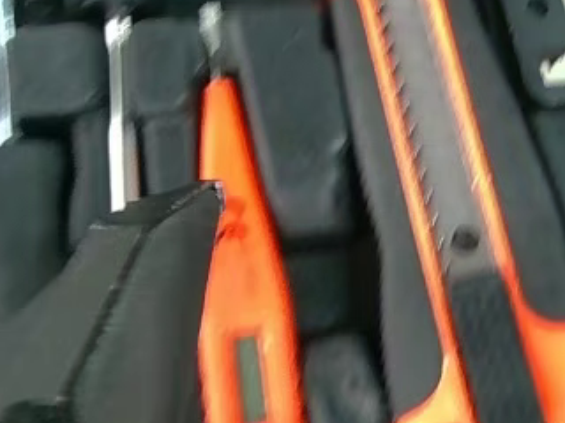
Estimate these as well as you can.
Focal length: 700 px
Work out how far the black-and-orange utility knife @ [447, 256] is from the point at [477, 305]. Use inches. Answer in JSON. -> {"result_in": 0.4}
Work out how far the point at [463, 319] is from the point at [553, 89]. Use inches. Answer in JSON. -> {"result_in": 2.0}
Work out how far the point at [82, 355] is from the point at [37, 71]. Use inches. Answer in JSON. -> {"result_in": 3.8}
